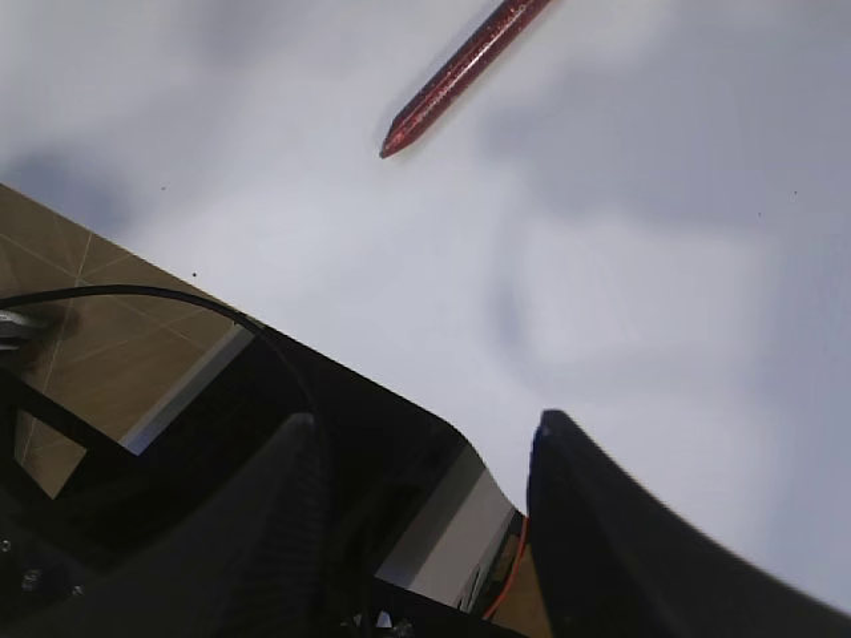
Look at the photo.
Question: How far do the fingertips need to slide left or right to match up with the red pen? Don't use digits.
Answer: Right two centimetres.

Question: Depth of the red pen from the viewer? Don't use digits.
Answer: Twenty-nine centimetres.

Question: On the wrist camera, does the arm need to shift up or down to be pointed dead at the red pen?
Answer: Up.

